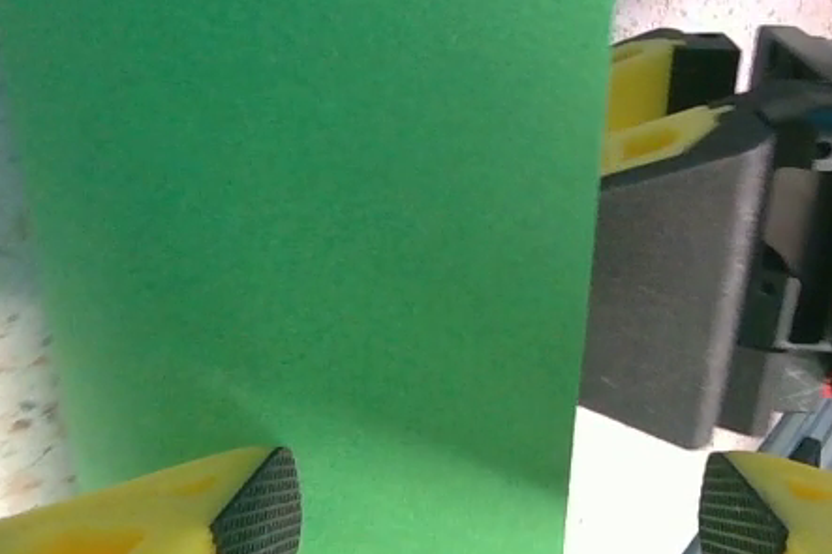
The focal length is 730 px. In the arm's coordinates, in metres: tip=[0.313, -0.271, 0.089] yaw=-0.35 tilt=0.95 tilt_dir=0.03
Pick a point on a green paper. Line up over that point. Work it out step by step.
Green paper: at (303, 19)
Going straight down, the gripper lands at: (464, 471)
Error right in the image ~ -0.016 m
Error up in the image ~ 0.057 m
Image right, in the arm's axes = (cos(yaw), sin(yaw)) = (cos(-0.35), sin(-0.35)) = (0.939, -0.343)
Image up, in the arm's axes = (-sin(yaw), cos(yaw)) = (0.343, 0.939)
Move = error right * image right + error up * image up = -0.016 * (0.939, -0.343) + 0.057 * (0.343, 0.939) = (0.005, 0.059) m
Target = tip + move = (0.313, -0.271) + (0.005, 0.059) = (0.318, -0.212) m
Distance to move = sqrt(0.005**2 + 0.059**2) = 0.059 m
Already lined up (within 0.02 m)? 0.059 >= 0.02, so no
